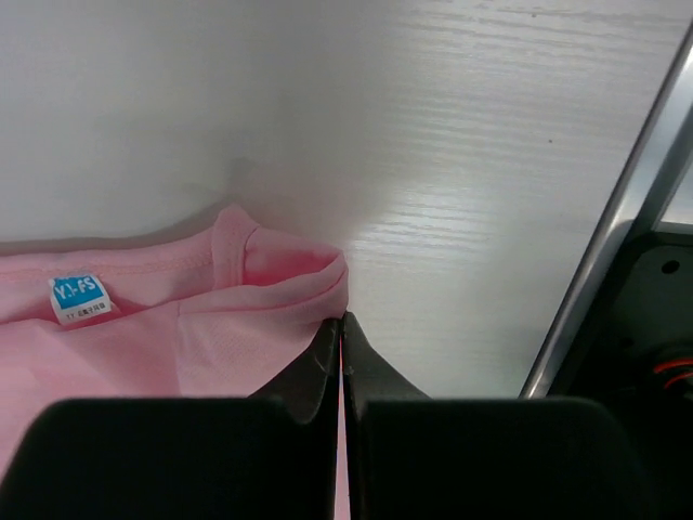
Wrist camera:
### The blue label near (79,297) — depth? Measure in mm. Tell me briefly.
About 175 mm.

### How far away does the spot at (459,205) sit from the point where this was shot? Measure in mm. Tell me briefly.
165 mm, roughly.

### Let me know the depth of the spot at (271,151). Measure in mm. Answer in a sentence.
Its depth is about 157 mm.

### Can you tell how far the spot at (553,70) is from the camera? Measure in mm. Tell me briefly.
Looks like 138 mm.

